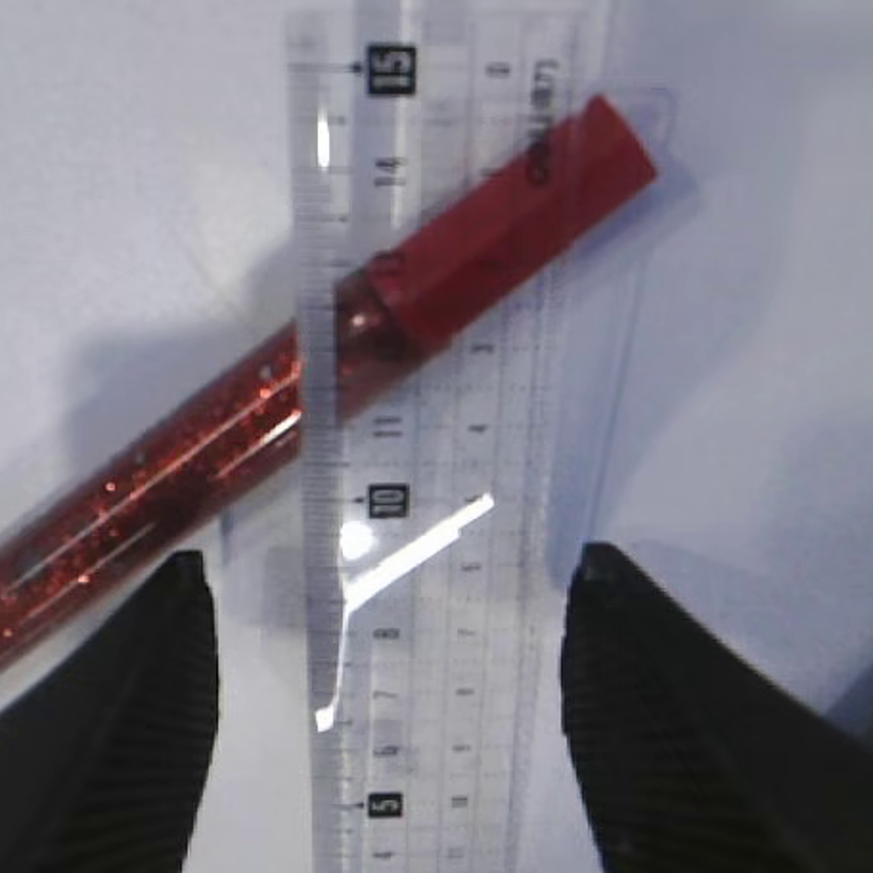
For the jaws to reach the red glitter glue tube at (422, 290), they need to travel 4 mm right, 39 mm up and 0 mm back.
